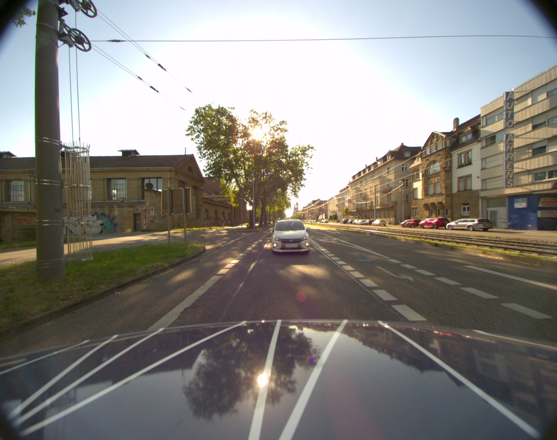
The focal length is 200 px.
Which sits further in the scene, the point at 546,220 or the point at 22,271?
the point at 546,220

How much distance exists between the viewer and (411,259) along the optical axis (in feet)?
24.1

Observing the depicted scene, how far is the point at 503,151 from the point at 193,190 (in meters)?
40.5

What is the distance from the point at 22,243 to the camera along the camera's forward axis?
10.4 metres

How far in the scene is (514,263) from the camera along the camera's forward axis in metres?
5.91

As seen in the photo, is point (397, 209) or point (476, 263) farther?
point (397, 209)

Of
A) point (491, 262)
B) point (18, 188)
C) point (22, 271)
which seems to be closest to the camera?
point (22, 271)

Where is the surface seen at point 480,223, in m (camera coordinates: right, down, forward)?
(22.64, 0.18, 22.03)

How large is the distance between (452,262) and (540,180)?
25760 mm

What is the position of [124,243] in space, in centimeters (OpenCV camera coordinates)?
(-919, 127, 1158)

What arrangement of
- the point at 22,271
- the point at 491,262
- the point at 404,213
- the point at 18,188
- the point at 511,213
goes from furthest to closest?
1. the point at 404,213
2. the point at 18,188
3. the point at 511,213
4. the point at 491,262
5. the point at 22,271

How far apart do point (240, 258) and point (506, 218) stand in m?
32.4

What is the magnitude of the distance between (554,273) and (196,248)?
12.5 m

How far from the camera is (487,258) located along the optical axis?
6.71m

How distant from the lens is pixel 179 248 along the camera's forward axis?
9.41 m

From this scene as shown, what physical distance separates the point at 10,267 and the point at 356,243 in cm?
1427

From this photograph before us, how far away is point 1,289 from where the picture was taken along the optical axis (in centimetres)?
435

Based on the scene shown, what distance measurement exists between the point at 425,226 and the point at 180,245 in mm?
33820

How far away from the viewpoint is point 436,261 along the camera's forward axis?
6923 mm

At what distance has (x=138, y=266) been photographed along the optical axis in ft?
20.6

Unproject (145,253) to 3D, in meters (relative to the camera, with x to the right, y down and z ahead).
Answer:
(-5.73, 1.36, 8.36)

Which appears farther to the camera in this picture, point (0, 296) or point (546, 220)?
point (546, 220)

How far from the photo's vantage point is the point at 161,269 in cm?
615
